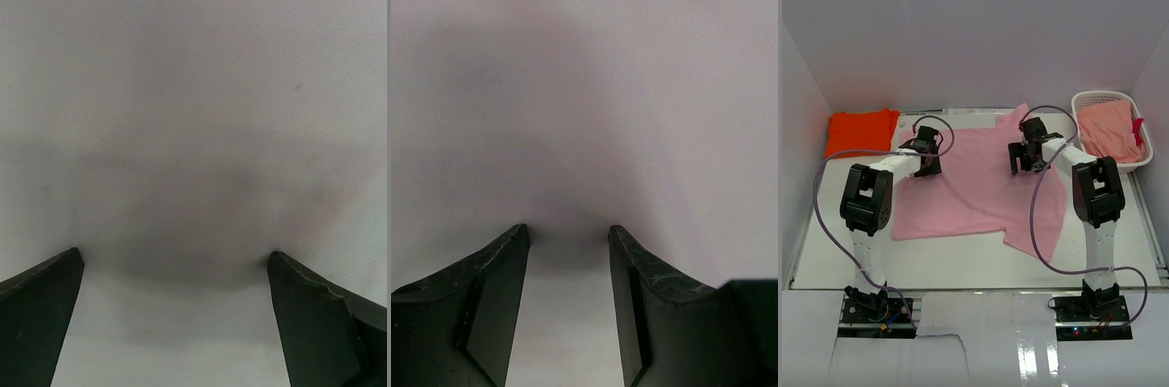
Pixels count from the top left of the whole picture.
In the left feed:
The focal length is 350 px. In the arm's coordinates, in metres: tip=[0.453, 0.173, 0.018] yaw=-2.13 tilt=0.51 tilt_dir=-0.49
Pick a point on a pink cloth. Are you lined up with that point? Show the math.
Pink cloth: at (171, 134)
Spot straight below the gripper: (174, 259)
Offset right in the picture ≈ 0.000 m
Offset up in the picture ≈ 0.052 m
Picture right, in the arm's axes = (cos(yaw), sin(yaw)) = (cos(-2.13), sin(-2.13)) = (-0.531, -0.848)
Picture up, in the arm's axes = (-sin(yaw), cos(yaw)) = (0.848, -0.531)
Move = offset right * picture right + offset up * picture up = 0.000 * (-0.531, -0.848) + 0.052 * (0.848, -0.531) = (0.044, -0.028) m
Goal = tip + move = (0.453, 0.173) + (0.044, -0.028) = (0.497, 0.145) m
Length of the move = sqrt(0.044^2 + (-0.028)^2) = 0.052 m
Lined up (within 0.02 m)? 0.052 >= 0.02, so no
